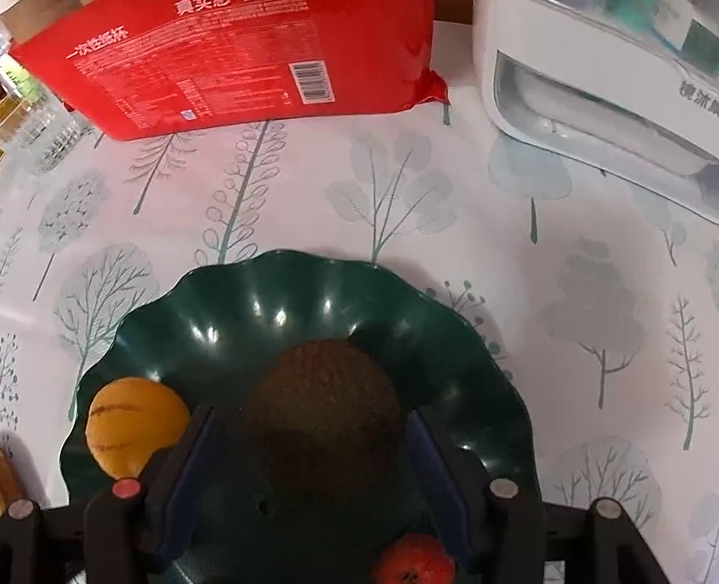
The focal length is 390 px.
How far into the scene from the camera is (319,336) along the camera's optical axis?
18.4cm

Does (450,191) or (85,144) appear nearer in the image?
(450,191)

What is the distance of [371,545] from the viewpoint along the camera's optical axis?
0.484 feet

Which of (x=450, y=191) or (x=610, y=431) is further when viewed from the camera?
(x=450, y=191)

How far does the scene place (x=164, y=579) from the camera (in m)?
0.140

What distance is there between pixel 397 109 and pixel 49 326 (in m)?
0.303

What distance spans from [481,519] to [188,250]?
220 millimetres

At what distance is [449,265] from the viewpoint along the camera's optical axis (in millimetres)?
206

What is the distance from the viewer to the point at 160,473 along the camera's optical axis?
0.076m

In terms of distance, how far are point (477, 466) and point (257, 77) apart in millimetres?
243

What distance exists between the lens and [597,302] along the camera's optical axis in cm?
19.0

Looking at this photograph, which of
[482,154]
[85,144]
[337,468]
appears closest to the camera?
[337,468]

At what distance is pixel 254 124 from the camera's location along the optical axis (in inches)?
10.41

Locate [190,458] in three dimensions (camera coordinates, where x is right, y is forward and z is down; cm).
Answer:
(-4.2, 8.4, 4.3)

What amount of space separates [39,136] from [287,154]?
286 mm

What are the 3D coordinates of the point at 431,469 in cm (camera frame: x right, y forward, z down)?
(2.0, 9.4, 4.7)

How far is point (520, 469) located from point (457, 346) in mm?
62

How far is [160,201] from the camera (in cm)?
24.4

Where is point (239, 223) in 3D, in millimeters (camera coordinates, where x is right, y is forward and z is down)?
(-74, 228, -44)

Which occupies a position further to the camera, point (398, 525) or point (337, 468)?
point (398, 525)

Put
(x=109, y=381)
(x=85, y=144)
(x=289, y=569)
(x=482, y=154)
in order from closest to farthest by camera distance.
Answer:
(x=289, y=569)
(x=109, y=381)
(x=482, y=154)
(x=85, y=144)

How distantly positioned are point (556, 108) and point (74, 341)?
14.12 inches

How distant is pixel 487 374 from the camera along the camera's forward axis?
0.159m
